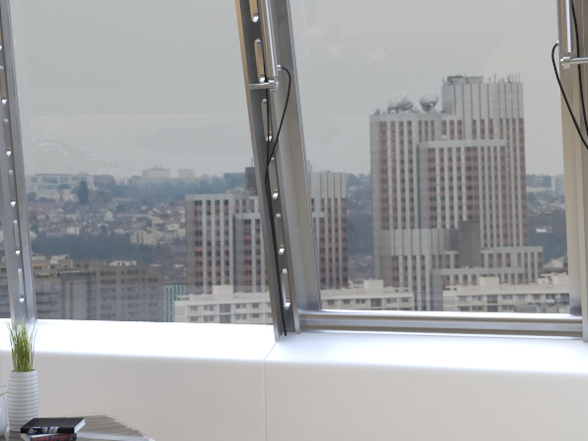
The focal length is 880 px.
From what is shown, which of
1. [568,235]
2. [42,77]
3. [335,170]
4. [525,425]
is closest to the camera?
[525,425]

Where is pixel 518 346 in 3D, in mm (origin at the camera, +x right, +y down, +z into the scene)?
(1030, 577, 4127)

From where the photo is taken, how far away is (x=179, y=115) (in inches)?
182

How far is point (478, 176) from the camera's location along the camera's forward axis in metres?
4.26

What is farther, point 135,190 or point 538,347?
point 135,190

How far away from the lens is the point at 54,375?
15.2 feet

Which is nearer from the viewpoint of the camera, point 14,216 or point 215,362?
point 215,362

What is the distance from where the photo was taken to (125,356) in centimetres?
452

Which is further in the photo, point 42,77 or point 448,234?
point 42,77

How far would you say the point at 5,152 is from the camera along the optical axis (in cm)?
483

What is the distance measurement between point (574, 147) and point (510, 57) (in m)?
0.50

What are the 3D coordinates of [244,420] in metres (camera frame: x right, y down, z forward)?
(-0.24, 0.97, 4.31)

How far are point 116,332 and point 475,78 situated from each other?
7.65 feet

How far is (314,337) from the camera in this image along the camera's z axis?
176 inches

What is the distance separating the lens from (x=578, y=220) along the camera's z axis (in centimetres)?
395

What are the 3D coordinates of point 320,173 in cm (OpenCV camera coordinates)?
(14, -24, 449)

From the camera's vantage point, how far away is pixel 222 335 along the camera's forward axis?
4606 millimetres

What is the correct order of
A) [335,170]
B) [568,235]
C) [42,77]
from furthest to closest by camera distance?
[42,77] > [335,170] > [568,235]

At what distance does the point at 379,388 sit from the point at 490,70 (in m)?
1.56

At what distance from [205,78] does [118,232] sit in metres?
1.06

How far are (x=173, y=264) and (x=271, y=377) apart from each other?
0.99 meters

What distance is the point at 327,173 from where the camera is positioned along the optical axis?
4.48 metres

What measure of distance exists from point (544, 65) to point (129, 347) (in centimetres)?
249
